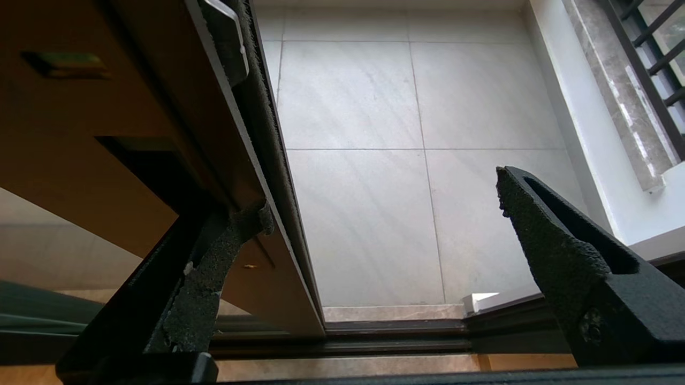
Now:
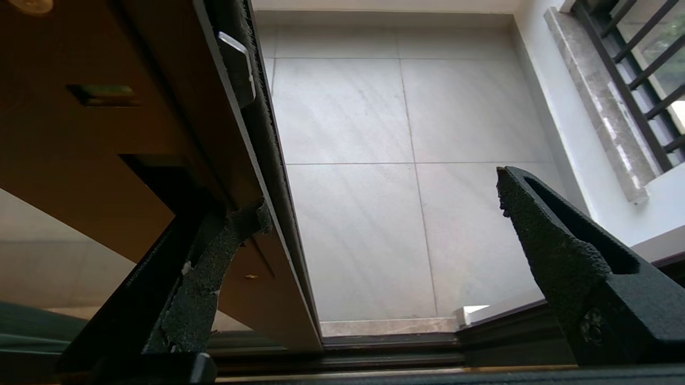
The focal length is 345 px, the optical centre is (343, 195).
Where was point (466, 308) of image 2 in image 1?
[475, 295]
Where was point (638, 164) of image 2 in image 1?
[655, 152]
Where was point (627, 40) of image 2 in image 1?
[648, 23]
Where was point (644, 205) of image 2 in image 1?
[660, 194]
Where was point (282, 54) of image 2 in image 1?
[290, 37]
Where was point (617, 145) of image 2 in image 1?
[634, 132]
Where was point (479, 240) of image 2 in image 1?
[488, 228]
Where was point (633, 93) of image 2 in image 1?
[653, 78]
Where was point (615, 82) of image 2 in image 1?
[633, 66]
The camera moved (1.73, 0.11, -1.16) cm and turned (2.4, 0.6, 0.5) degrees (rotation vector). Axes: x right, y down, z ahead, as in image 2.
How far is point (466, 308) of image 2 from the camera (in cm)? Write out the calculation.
In image 1: (475, 295)
Lens distortion: small
Without the rotation = (475, 295) rotated by (-2.4, -0.6, -0.5) degrees = (474, 309)
Disparity in x = 474 - 466 = 8 px, too small to triangulate
Depth ≈ 112.4 cm
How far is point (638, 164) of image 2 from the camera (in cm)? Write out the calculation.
In image 1: (655, 152)
Lens distortion: too large to triangulate
Depth ≈ 111.2 cm
